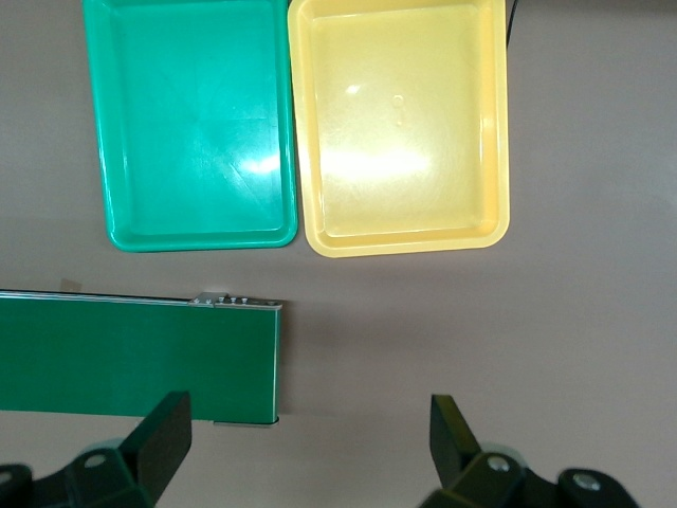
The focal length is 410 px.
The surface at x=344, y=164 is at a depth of 547 millimetres.
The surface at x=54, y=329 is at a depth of 507 millimetres.
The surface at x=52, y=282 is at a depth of 572 millimetres.
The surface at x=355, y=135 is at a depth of 542 millimetres.
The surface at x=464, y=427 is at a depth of 124 millimetres.
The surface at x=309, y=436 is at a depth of 599 millimetres.
